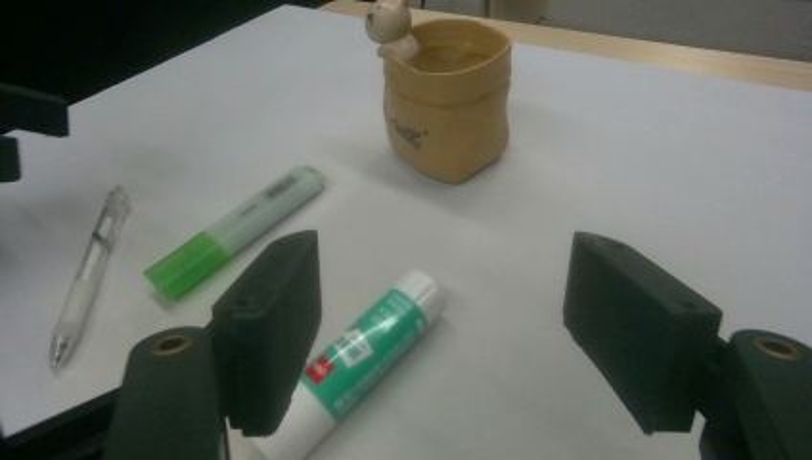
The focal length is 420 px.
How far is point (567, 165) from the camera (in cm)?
27.3
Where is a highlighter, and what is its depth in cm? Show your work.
Location: (179, 273)
Opposite edges: (157, 288), (314, 170)
Size in pixels = sqrt((314 - 157)**2 + (288 - 170)**2) = 196 px
Physical size ~ 11.6 cm
Depth = focal length * physical size / size in pixels = 420 * 11.6 / 196 = 24.9 cm
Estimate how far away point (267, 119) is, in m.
0.362
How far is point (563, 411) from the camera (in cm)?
16.8
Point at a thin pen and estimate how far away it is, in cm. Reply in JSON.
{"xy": [69, 328], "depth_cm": 21.9}
